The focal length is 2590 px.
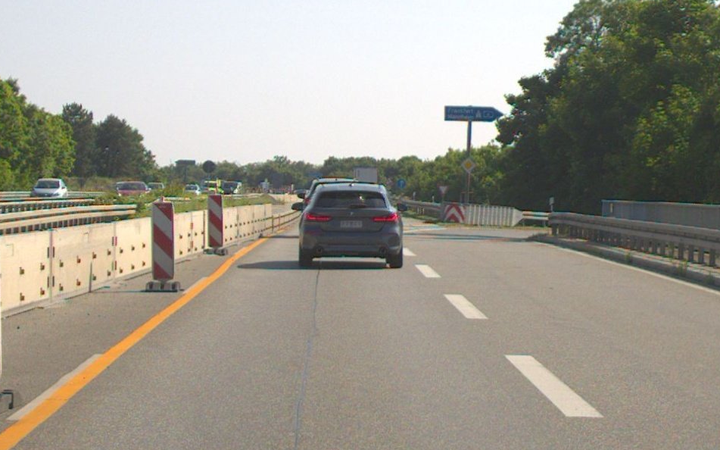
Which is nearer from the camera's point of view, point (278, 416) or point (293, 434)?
point (293, 434)

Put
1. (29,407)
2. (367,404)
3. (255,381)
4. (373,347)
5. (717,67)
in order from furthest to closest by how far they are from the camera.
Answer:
(717,67) → (373,347) → (255,381) → (367,404) → (29,407)

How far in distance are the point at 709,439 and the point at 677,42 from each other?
63967 mm

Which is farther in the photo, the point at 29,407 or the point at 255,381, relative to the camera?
the point at 255,381

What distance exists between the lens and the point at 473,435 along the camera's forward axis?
1536 cm

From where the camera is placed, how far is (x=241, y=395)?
17.9 m

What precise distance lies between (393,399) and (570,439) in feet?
8.84

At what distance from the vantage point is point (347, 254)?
43506 millimetres

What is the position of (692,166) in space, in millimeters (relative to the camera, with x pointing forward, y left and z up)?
(75154, -9636, 1698)

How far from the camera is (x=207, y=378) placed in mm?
19342

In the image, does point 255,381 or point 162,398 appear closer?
point 162,398

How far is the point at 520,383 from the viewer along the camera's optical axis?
19.5 metres

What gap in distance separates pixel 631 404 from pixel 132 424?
392 cm

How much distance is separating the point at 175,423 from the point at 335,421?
1.01 metres

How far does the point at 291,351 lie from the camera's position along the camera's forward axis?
22397 millimetres

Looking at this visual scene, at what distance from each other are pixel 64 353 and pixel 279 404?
16.4 ft

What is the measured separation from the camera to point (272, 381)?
19016 millimetres

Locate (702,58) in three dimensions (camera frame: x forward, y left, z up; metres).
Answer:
(73.16, -9.68, 4.65)

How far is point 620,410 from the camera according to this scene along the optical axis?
17.3 meters

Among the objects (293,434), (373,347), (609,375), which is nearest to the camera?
(293,434)

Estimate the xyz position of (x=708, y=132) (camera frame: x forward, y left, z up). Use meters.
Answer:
(65.62, -8.82, 2.34)

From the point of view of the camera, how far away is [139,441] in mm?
14664

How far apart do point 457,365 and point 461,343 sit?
2.87 metres
